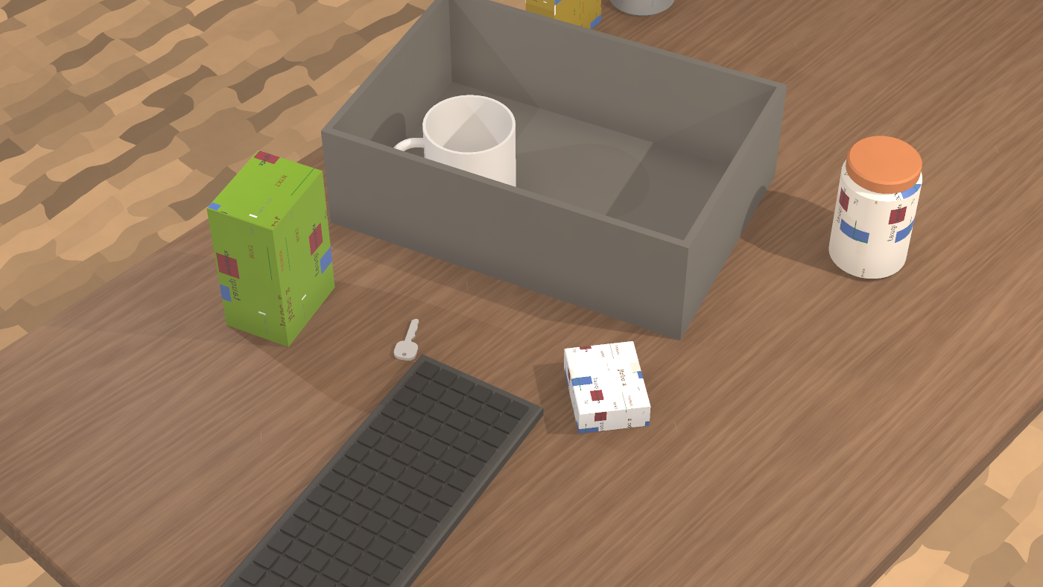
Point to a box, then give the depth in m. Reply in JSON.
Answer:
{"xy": [606, 387], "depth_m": 1.602}

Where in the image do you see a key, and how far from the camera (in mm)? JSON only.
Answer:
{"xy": [407, 345], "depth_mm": 1673}

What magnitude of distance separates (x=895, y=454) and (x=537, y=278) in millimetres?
377

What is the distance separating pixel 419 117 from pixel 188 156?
127.3 cm

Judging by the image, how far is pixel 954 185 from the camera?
183.5 cm

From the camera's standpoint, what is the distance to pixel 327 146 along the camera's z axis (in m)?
1.72

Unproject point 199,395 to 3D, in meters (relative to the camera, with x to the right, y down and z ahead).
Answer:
(-0.295, 0.093, 1.633)

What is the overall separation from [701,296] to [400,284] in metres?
0.29

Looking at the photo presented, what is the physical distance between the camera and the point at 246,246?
1.60 meters

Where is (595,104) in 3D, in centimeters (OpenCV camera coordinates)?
(7.8, -19.9, 188.2)

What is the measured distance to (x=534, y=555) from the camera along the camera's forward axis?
1.50 m

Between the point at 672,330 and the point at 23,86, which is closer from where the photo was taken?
the point at 672,330

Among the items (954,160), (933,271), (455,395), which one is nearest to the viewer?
(455,395)

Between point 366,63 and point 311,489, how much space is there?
1831 millimetres

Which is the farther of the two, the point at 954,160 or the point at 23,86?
the point at 23,86

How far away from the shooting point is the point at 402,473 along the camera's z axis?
155.0 centimetres

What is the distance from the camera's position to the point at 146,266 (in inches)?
69.04

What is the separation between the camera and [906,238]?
170.9 cm

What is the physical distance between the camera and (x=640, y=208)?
1807 mm
